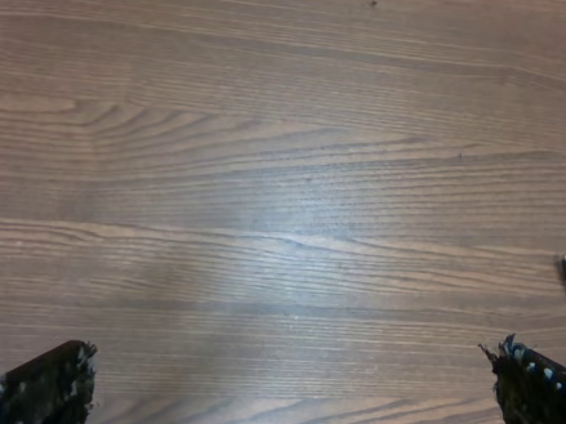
<question>Could you estimate how far the spot at pixel (480, 346) is from the camera?
Options: 44.6cm | 72.3cm</question>
<answer>44.6cm</answer>
<question>Could you estimate how far the spot at pixel (47, 329) is from the camera?
Options: 18.9cm | 39.3cm</question>
<answer>39.3cm</answer>
<question>Could you estimate how far the spot at pixel (444, 62) is from the camera?
Options: 49.5cm | 27.9cm</question>
<answer>49.5cm</answer>
<question>Could you estimate how far the spot at pixel (59, 16) is from the camera?
Options: 18.8cm | 28.8cm | 44.3cm</question>
<answer>44.3cm</answer>
<question>Could you estimate how far the spot at pixel (232, 32) is from the camera?
Options: 46.5cm | 22.8cm</question>
<answer>46.5cm</answer>
